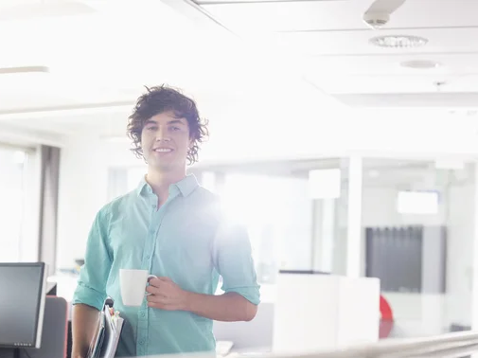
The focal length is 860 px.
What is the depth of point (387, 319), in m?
4.846
